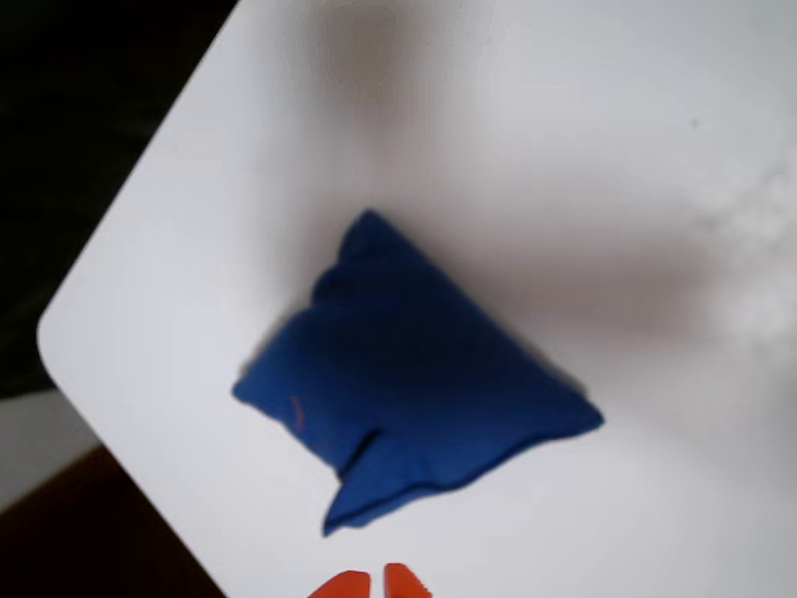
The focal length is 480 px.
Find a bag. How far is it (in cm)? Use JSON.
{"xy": [418, 379], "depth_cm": 17.2}
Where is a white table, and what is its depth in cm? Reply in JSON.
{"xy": [631, 162], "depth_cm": 14.4}
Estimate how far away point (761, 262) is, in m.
0.140
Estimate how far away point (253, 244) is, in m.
0.202
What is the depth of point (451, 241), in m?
0.171
